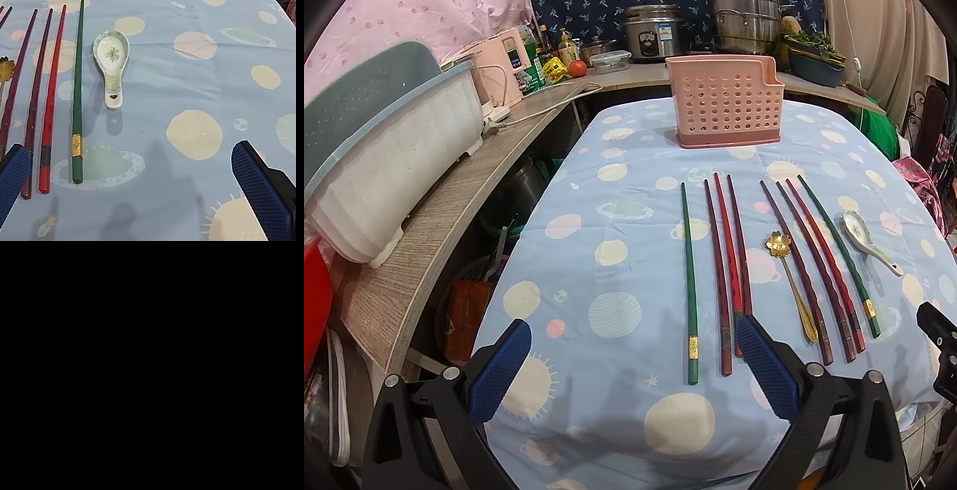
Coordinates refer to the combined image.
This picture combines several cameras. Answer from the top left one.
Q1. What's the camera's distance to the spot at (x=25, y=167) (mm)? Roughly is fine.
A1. 104

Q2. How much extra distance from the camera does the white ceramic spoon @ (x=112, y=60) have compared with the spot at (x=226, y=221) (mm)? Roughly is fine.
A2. 73

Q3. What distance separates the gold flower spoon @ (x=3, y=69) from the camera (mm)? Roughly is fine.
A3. 224

